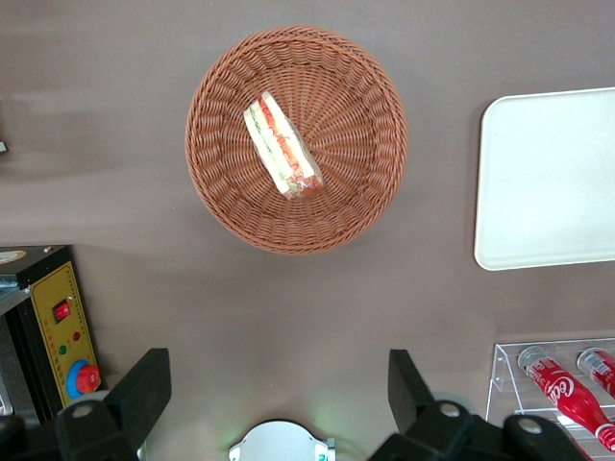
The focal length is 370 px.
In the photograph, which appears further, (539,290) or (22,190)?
(539,290)

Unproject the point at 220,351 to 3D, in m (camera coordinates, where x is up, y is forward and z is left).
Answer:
(-0.204, 0.650, 0.157)

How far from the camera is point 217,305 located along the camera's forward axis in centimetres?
62.2

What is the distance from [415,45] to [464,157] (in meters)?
0.174

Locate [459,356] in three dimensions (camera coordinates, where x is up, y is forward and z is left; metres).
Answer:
(-0.216, 0.660, -0.266)

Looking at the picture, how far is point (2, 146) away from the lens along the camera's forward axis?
1.737ft

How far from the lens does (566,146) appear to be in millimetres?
548

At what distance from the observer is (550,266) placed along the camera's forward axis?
0.609 m

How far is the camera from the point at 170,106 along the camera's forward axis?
52.4cm

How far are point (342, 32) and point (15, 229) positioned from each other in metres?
0.571

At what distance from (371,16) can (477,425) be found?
522mm

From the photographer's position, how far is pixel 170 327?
63.3 cm

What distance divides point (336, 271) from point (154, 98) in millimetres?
372

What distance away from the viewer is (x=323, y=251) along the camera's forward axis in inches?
21.10

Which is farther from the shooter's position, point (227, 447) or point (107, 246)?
point (227, 447)

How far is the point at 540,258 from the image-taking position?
60.2 cm

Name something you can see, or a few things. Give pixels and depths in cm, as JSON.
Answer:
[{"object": "sandwich", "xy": [282, 145], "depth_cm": 45.0}]

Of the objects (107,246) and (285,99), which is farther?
(107,246)
